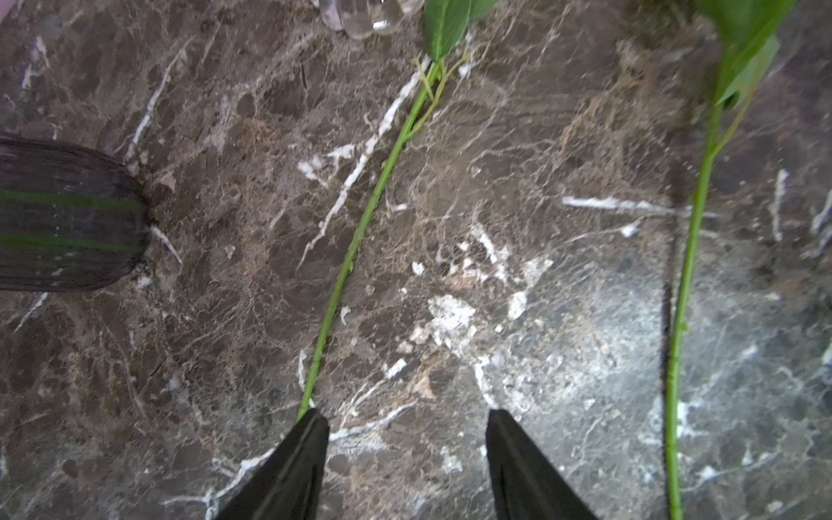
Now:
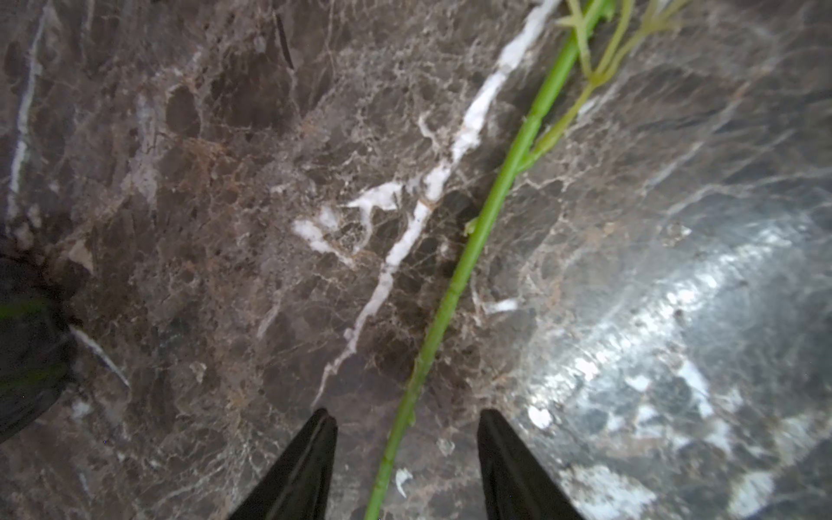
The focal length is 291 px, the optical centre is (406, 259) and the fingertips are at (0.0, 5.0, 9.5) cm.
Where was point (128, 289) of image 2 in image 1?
[194, 200]
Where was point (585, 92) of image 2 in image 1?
[431, 107]
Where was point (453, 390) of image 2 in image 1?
[375, 255]
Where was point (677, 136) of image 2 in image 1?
[472, 128]
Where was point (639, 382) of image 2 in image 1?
[463, 246]
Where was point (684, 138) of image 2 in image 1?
[475, 129]
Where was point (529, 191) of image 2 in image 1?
[412, 150]
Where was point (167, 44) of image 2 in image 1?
[244, 73]
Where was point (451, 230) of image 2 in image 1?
[377, 168]
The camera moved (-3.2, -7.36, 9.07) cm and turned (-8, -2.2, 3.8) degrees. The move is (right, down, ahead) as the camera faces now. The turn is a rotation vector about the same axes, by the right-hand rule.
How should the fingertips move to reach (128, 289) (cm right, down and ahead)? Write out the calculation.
Match in image 1: (194, 200)
Lens distortion: small, but non-square pixels can throw off triangulation
Depth ≈ 12.8 cm
Right of the camera = (x - centre x) × depth / focal length = (128 - 406) × 12.8 / 291 = -12.2 cm
Down from the camera = (y - centre y) × depth / focal length = (289 - 259) × 12.8 / 291 = 1.3 cm
From the fingertips = (right, down, depth) - fingertips = (-12.2, 1.3, 12.8) - (0.0, 5.0, 9.5) = (-12.2, -3.7, 3.3) cm
Between the fingers? no
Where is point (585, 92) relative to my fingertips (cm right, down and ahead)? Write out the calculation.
Match in image 1: (431, 107)
Lens distortion: small
With the camera's turn undone = (431, 107) rotated by (8, 2.2, -3.8) degrees = (433, 48)
Disparity in x = 433 - 585 = -152 px
Pixels from centre = 433 - 406 = 27 px
Depth = (focal length × move right - pixels from centre × move ahead) / disparity = (291 × (-3.2) - 27 × 9.07) / (-152) = (-931.2 - 244.89) / (-152) = -1176.09 / (-152) = 7.7 cm
Right of the camera ≈ 4.8 cm
Down from the camera ≈ -4.2 cm
From the fingertips = (right, down, depth) - fingertips = (4.8, -4.2, 7.7) - (0.0, 5.0, 9.5) = (4.8, -9.2, -1.8) cm
Between the fingers? no
